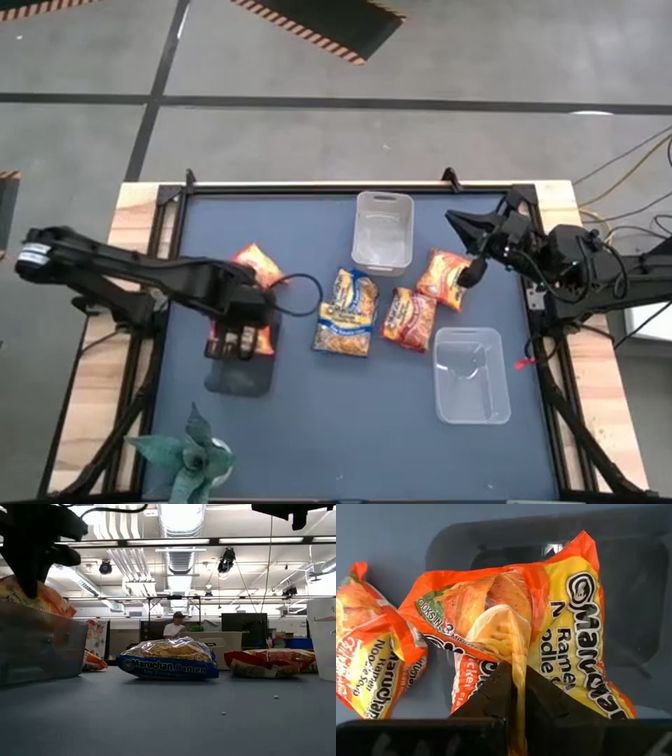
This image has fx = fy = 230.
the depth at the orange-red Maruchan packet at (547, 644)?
Estimated at 11.1 cm.

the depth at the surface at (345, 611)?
Estimated at 20.1 cm.

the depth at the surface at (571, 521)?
Estimated at 20.6 cm.

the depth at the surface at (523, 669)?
Estimated at 8.9 cm.

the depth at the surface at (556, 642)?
Estimated at 11.2 cm.

